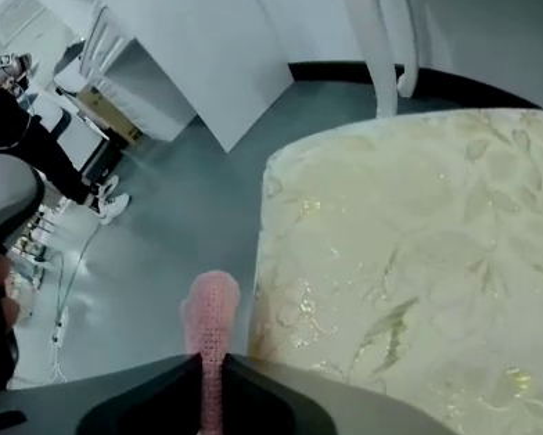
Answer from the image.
Let me check the distance from the point at (401, 219) to the point at (151, 237). [cm] Number only. 97.2
closer to camera: the point at (255, 162) or the cloth near (209, 324)? cloth near (209, 324)
Which is more close to camera, the point at (104, 160) or the point at (272, 214)? point at (272, 214)
please estimate depth for the point at (401, 219)
[cm] Number only. 10.0
What's the depth of the point at (151, 237) in this frame, in cm? Number only. 85.3
depth from camera for the point at (297, 258)
[cm] Number only. 11.0
Estimate how far from the lens the point at (99, 171) is. [cm] Number only. 150.6
Give the 3D distance separating the cloth near (209, 324) and the point at (272, 214). [cm] Number only. 7.7
